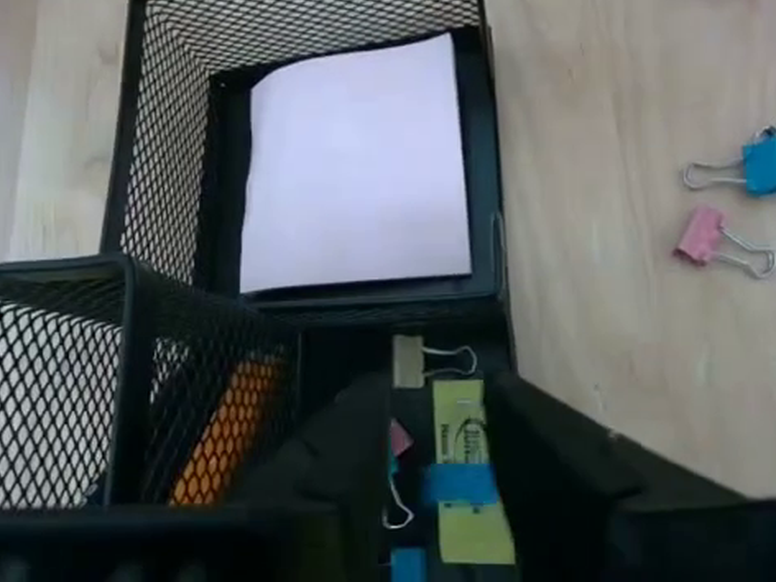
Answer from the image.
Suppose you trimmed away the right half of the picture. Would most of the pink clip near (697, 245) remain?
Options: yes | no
no
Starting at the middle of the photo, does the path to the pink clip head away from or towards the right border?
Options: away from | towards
towards
